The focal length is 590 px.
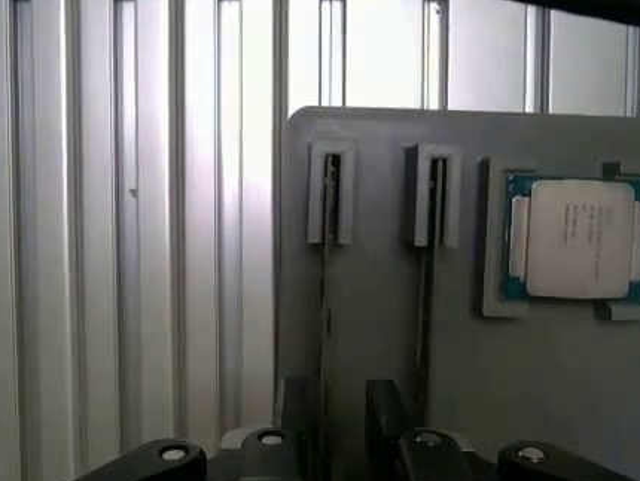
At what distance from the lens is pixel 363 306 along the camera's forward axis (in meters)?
0.223

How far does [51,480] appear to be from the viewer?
0.232 meters

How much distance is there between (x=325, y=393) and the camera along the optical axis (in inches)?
8.76

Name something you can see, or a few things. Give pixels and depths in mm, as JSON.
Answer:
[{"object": "ram", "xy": [326, 292], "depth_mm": 217}, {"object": "slatted table", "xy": [42, 241], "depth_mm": 225}, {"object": "processor", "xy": [579, 239], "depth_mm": 211}, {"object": "grey holder", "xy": [591, 389], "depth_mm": 229}]

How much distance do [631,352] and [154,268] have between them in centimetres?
18.7

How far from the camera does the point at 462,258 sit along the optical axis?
22.3 cm

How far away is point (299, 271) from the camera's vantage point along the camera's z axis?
22.1 cm

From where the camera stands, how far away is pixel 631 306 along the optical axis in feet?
0.711

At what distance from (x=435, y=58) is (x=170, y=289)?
137mm

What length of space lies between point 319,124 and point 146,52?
73mm

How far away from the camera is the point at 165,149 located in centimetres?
22.5

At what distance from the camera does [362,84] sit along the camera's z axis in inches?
8.89

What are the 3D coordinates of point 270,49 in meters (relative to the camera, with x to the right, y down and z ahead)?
(-0.019, -0.074, 0.224)

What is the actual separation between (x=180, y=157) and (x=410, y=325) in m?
0.109

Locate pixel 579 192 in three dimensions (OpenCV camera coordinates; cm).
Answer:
(9.1, -1.7, 21.0)
